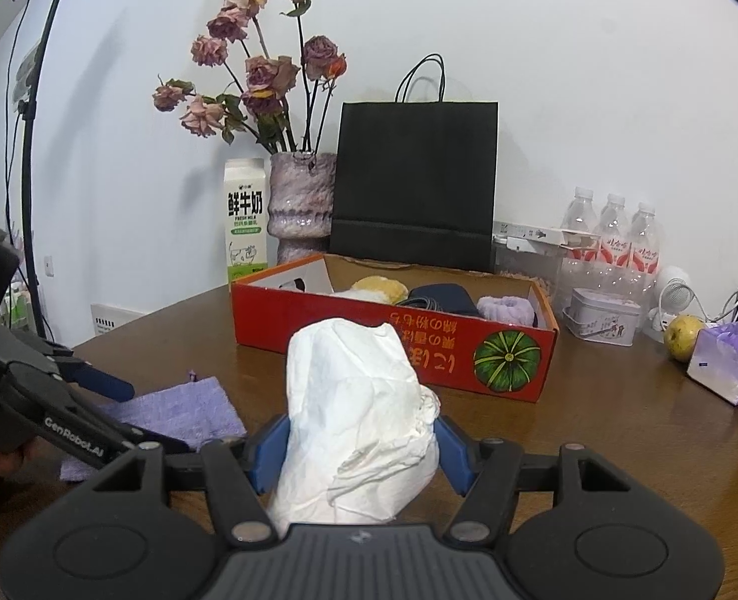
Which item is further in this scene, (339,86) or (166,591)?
(339,86)

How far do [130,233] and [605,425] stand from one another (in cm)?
115.0

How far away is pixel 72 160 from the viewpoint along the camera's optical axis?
943mm

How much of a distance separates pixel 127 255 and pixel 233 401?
908mm

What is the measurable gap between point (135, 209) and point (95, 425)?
3.160 feet

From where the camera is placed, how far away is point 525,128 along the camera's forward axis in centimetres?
55.9

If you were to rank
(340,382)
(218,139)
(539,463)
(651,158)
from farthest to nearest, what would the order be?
(218,139) → (651,158) → (340,382) → (539,463)

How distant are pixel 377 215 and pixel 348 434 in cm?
48.1

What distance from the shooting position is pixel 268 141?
58.5 cm

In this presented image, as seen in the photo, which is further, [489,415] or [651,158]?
[651,158]

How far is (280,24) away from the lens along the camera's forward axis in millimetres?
637

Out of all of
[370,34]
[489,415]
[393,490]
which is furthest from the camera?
[370,34]

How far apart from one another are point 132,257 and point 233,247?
572mm

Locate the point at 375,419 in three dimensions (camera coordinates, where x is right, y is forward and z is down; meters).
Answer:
(0.003, 0.129, 0.043)

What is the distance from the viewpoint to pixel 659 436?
0.790 ft

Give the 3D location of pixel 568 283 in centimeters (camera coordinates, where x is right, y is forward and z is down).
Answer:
(32.0, 53.8, -3.3)

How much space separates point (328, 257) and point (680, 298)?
60.3cm

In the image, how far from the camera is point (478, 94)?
569 millimetres

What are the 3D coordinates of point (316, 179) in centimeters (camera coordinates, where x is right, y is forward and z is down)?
(-8.4, 58.4, -19.9)

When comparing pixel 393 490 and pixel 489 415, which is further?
pixel 489 415

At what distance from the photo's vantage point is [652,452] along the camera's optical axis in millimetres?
222

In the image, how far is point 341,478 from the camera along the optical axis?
0.11 m

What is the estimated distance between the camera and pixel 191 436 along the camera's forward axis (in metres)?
0.23
